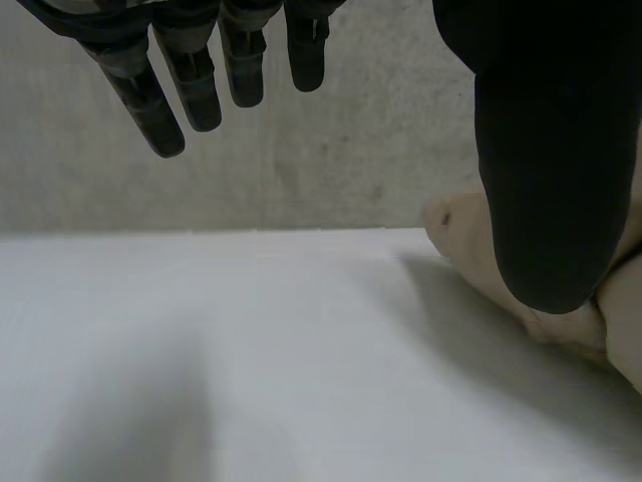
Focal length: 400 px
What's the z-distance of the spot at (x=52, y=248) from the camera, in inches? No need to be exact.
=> 22 in.
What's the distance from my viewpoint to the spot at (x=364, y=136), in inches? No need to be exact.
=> 28 in.
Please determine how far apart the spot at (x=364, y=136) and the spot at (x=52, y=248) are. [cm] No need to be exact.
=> 53 cm.
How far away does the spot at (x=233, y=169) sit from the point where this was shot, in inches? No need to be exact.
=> 26 in.
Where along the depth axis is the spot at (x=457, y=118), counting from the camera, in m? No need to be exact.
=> 0.76 m.
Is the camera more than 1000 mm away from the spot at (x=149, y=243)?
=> No.
